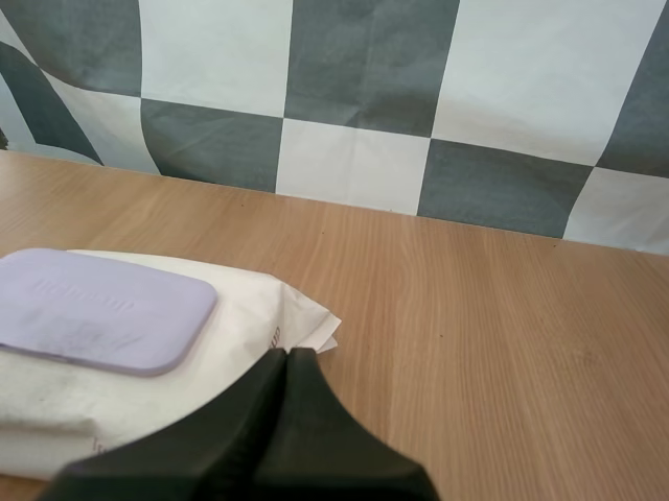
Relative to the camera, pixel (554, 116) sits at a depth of thirty-seven centimetres.
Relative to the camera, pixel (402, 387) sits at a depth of twenty-five centimetres.
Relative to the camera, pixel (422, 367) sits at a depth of twenty-seven centimetres.
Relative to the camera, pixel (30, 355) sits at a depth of sixteen centimetres.
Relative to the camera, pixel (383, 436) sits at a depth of twenty-two centimetres.
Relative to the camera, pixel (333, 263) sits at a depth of thirty-five centimetres.
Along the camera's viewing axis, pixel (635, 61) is thirty-four centimetres out.
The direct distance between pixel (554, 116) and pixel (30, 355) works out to forty-two centimetres.
